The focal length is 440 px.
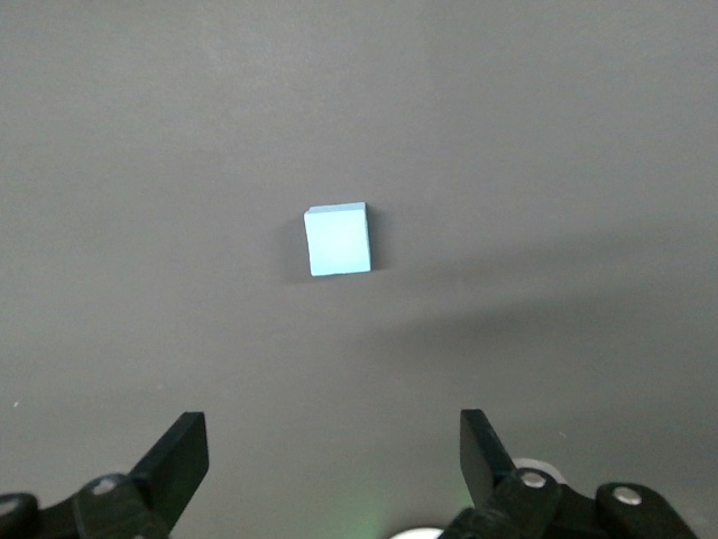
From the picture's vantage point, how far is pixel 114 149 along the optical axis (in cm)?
46.1

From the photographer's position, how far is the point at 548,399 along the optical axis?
52.8 cm

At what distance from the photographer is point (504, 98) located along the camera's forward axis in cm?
44.2

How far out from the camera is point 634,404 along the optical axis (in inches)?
20.80

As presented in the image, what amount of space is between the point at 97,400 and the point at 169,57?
41.4 centimetres

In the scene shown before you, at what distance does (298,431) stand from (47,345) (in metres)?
0.322

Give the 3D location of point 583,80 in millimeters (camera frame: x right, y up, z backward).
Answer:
(224, 196, -436)

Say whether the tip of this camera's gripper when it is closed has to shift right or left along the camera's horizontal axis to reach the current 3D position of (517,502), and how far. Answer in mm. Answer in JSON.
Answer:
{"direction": "right", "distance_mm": 45}

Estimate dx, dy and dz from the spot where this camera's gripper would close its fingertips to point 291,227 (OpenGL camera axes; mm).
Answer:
(-68, 114, -316)

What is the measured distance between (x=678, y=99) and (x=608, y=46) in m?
0.092

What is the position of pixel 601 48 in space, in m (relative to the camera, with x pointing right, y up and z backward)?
(0.238, 0.224, -0.429)

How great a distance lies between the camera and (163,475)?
11.8 centimetres

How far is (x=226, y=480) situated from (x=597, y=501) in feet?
1.848

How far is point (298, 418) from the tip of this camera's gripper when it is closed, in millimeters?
401

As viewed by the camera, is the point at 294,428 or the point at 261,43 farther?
the point at 294,428

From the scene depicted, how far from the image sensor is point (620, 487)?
0.101 meters

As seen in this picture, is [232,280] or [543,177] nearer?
[543,177]

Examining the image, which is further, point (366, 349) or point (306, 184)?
point (366, 349)

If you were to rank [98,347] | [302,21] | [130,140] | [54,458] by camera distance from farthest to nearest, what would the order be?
[54,458], [98,347], [130,140], [302,21]

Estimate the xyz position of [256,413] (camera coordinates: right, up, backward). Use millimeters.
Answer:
(-132, -174, -541)

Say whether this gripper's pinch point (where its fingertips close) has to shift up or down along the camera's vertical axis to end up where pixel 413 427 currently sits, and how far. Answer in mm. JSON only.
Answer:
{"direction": "down", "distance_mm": 128}

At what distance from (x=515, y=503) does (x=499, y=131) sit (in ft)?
1.379

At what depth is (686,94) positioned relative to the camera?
439 millimetres

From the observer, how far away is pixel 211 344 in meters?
0.517

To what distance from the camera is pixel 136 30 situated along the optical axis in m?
0.431

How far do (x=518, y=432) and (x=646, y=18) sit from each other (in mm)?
471

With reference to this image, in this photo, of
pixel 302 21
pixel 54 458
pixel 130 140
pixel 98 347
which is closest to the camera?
pixel 302 21
